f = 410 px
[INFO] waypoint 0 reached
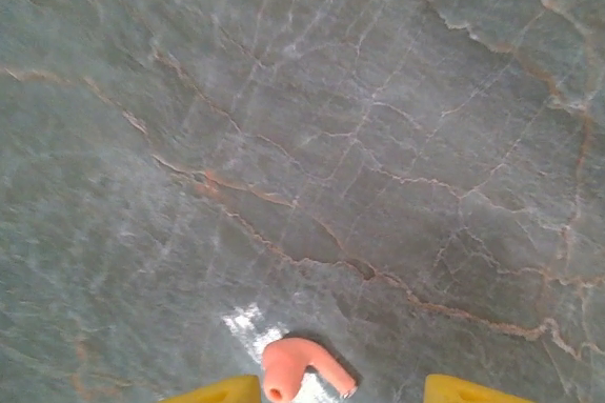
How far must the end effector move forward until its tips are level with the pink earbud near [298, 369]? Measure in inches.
1.2 in

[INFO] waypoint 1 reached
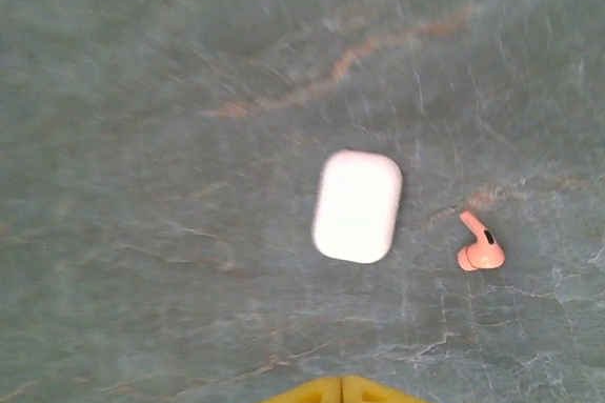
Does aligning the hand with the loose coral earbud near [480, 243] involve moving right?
yes

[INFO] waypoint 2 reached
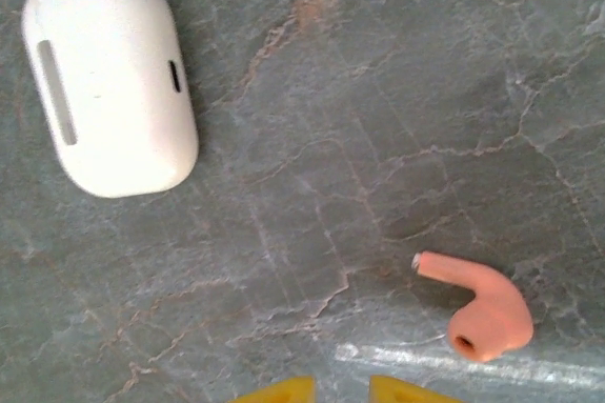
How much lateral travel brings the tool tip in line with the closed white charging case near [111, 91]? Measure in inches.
2.4 in to the left

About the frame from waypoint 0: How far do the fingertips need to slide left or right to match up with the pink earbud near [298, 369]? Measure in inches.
0.6 in to the left

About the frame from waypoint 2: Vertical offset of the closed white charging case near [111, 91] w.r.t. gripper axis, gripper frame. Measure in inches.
2.4 in up

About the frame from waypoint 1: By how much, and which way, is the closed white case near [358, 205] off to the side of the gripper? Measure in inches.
0.3 in to the right

